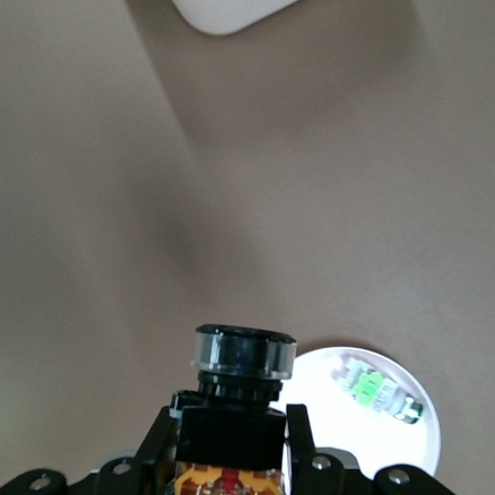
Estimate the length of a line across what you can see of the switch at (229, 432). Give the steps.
Physical span ≈ 3.2 cm
Endpoints: (177, 429), (283, 437)
Apparent span = √((283 − 177)² + (437 − 429)²) = 106 px
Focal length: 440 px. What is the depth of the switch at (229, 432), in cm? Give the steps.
Distance = focal length × physical span ÷ apparent span = 440 × 3.2 ÷ 106 = 13.3 cm
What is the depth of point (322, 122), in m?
0.438
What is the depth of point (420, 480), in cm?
10.5
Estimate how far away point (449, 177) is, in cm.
42.7
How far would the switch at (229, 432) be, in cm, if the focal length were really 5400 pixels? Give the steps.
Distance = focal length × physical span ÷ apparent span = 5400 × 3.2 ÷ 106 = 163.0 cm
